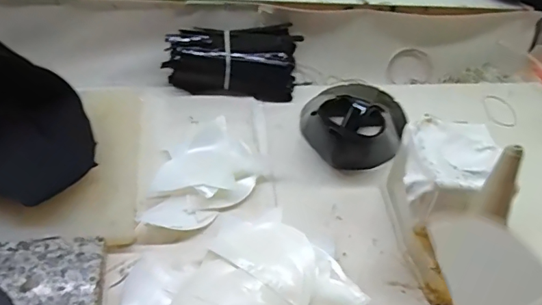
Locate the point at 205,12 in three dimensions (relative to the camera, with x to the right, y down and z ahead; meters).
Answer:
(-0.114, -0.243, 0.825)

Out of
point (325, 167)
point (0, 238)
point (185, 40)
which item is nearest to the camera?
point (0, 238)

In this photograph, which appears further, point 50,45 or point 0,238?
point 50,45

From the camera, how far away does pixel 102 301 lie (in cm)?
49.3

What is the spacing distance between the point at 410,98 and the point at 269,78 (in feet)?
0.835

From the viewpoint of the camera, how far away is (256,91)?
0.783m

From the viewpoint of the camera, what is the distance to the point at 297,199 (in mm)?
621

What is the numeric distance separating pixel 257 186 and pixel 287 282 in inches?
6.43

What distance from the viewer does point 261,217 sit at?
1.911 ft

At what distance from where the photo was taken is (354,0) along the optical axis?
87.4cm

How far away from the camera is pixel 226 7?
2.734 feet

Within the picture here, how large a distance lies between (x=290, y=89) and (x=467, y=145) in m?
0.335

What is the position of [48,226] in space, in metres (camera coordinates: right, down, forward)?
(-0.251, 0.083, 0.532)

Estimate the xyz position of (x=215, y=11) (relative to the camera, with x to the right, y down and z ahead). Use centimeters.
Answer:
(-9.6, -24.6, 83.0)

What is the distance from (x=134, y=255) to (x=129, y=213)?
54mm

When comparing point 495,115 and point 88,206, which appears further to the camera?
point 495,115

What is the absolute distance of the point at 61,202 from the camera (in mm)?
550

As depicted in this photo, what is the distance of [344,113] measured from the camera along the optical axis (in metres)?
0.747

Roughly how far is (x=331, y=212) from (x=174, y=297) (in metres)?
0.229

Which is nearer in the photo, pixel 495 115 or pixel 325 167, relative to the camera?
pixel 325 167

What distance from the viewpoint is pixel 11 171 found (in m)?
0.631

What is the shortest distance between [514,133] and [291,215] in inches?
17.79

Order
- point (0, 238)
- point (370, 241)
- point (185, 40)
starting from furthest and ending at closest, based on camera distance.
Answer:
1. point (185, 40)
2. point (370, 241)
3. point (0, 238)
